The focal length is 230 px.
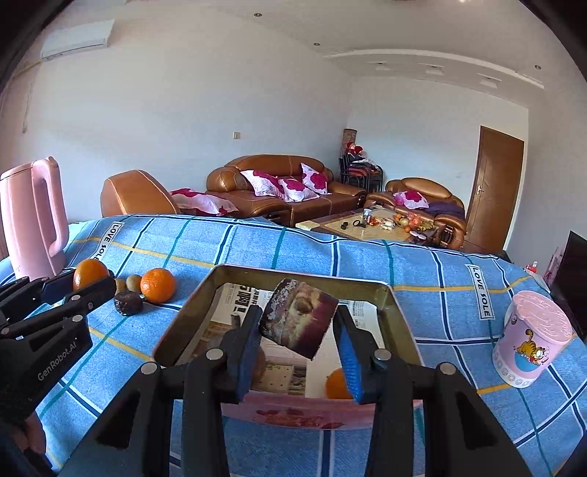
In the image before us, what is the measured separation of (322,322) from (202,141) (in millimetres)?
2625

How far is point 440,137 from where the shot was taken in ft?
9.81

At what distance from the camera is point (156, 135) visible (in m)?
1.72

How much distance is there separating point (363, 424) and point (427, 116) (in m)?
4.51

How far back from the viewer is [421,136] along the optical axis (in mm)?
3211

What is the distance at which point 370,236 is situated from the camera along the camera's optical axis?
4.846ft

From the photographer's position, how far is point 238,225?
33.2 centimetres

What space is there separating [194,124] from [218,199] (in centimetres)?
128.2

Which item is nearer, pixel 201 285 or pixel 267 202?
pixel 201 285

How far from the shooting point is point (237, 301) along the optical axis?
0.26m

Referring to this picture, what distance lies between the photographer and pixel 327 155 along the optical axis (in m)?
3.83

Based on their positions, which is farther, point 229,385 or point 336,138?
point 336,138

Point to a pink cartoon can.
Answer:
(532,349)

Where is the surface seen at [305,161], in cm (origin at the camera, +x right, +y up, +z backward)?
(14.2, 132.9, -312.1)

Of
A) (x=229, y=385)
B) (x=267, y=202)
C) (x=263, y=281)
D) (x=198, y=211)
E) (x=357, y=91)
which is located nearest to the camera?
(x=229, y=385)

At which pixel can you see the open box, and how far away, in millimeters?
(191,316), 193 millimeters

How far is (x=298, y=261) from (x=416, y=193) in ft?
11.15

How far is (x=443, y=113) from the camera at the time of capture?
2795 mm

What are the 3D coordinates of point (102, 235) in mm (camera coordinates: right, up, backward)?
(-363, 33, -307)
